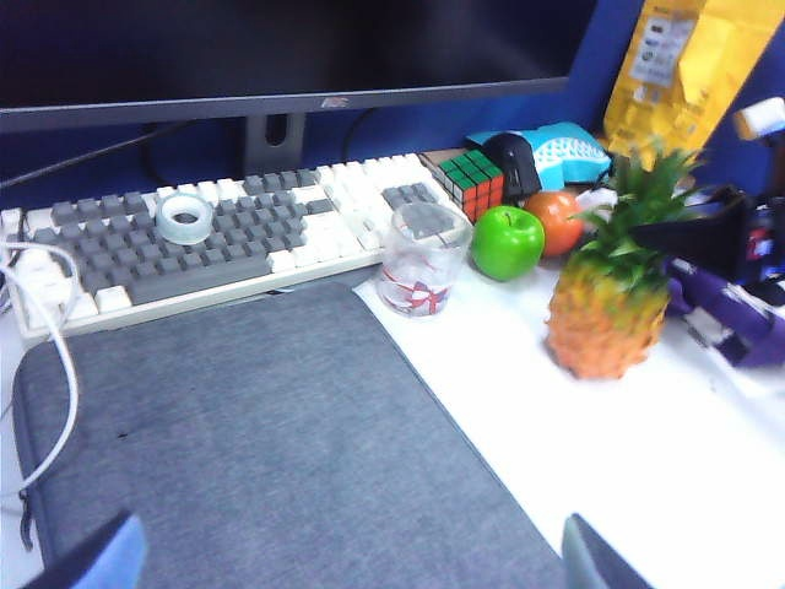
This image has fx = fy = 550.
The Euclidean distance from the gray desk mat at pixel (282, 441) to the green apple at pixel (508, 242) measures 32.1 cm.
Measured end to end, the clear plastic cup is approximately 12.2 cm.
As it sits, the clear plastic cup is 8.5 cm tall.
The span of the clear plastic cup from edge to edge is 7.1 cm.
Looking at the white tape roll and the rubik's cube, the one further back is the rubik's cube.
